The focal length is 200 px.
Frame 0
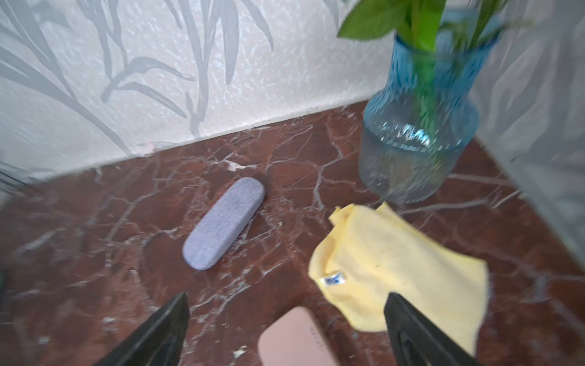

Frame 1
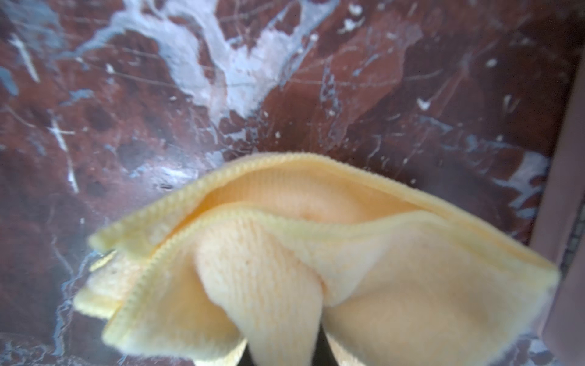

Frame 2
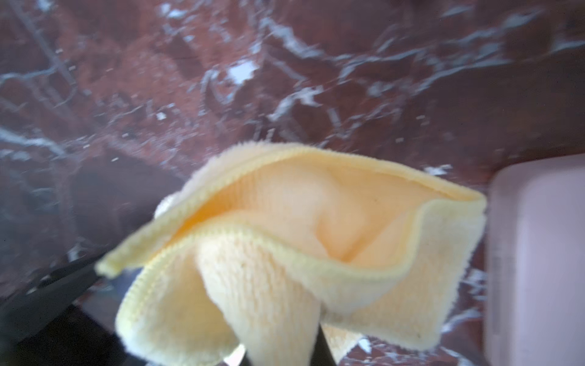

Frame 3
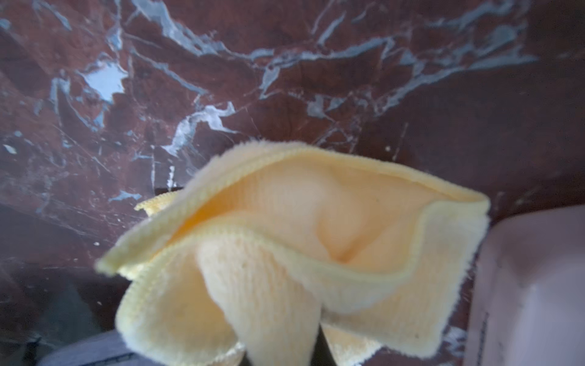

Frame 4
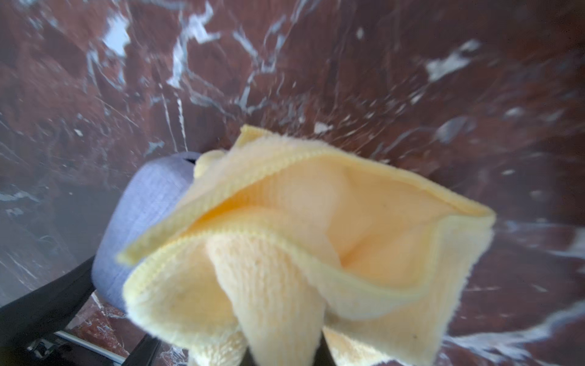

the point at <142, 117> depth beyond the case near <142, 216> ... 1.0 inches.
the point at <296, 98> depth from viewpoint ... 3.8 inches.
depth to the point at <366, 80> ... 3.3 inches.
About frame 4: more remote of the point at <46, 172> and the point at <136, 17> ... The point at <46, 172>.
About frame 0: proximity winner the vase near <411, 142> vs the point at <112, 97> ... The vase near <411, 142>.
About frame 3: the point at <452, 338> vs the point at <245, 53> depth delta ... 1.9 inches.
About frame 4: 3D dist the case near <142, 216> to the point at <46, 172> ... 6.4 inches.
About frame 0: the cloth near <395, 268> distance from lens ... 9.6 inches.
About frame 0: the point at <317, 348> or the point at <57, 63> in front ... The point at <317, 348>.
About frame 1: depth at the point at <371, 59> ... 2.5 inches.
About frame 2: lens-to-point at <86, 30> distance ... 6.6 inches.
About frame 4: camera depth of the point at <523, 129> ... 3.0 inches.
